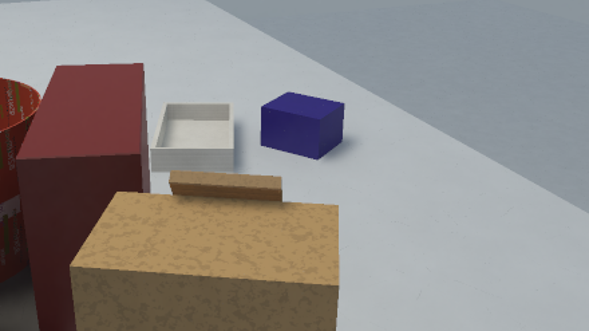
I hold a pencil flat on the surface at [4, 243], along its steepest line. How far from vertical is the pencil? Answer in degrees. Around 8 degrees.
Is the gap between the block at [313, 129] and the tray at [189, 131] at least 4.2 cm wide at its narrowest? No.
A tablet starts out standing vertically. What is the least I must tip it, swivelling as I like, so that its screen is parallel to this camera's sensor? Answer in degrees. Around 25 degrees.
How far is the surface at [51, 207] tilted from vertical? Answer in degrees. Around 0 degrees.
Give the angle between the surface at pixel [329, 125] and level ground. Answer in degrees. Around 90 degrees.
